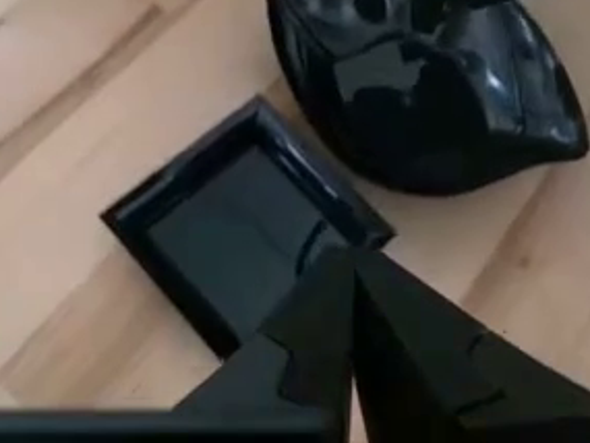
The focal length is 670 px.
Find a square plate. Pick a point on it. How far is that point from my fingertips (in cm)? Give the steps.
Where the fingertips would meet: pixel (355, 284), depth ~ 11.0 cm
Square plate: pixel (226, 222), depth ~ 21.3 cm
Forward = object depth - fingertip depth = 21.3 - 11.0 = 10.3 cm
Right of the fingertips ~ -3.1 cm
Down from the fingertips ~ -0.2 cm
Straight-line distance = sqrt(forward**2 + right**2 + down**2) = sqrt(10.3**2 + (-3.1)**2 + (-0.2)**2) = 10.8 cm
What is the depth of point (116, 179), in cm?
22.0
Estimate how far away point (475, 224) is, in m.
0.219
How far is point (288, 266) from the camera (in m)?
0.207
